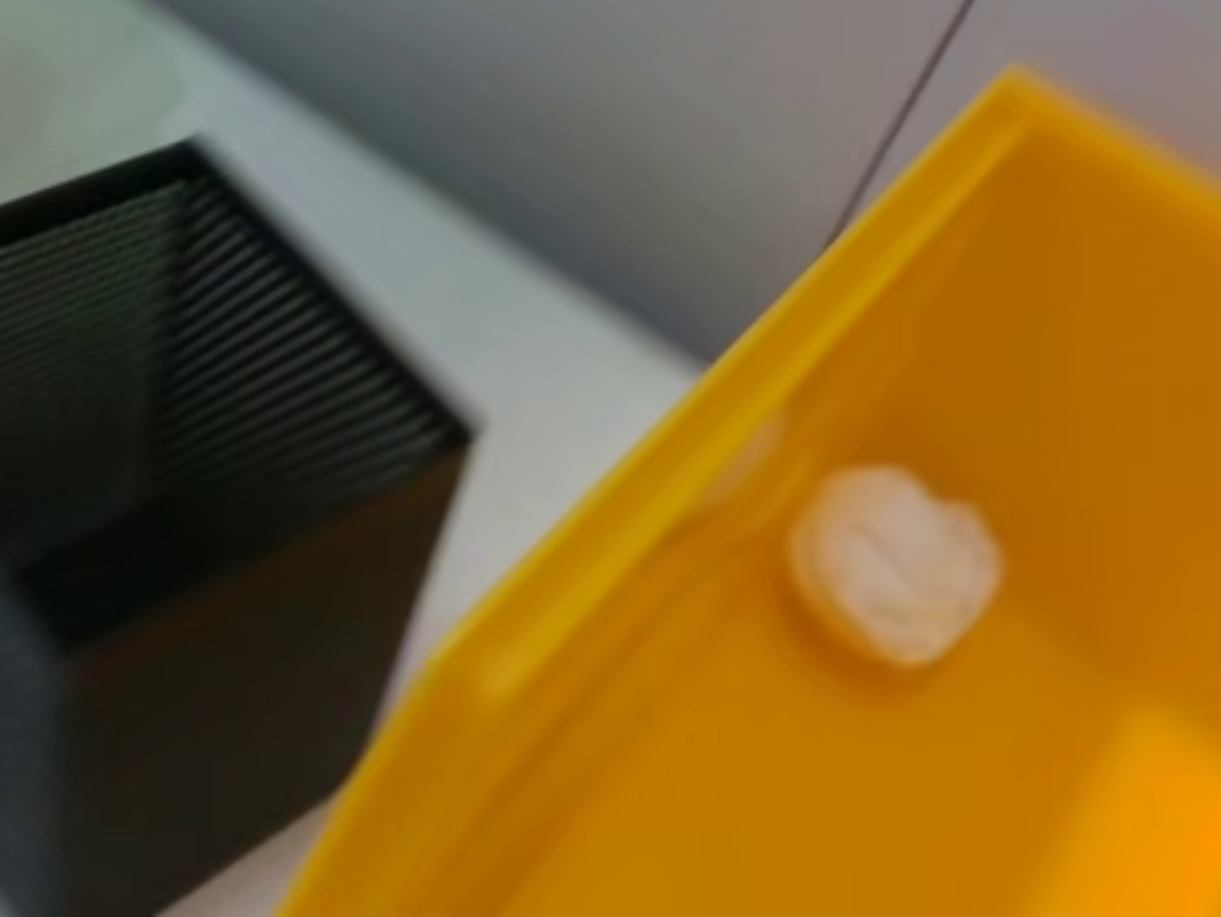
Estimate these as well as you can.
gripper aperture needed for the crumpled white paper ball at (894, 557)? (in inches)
about 1.6 in
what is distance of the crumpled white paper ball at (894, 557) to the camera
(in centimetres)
about 34.4 cm
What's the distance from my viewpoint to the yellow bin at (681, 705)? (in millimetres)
about 328 mm
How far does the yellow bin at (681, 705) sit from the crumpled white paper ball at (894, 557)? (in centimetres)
about 5.6 cm
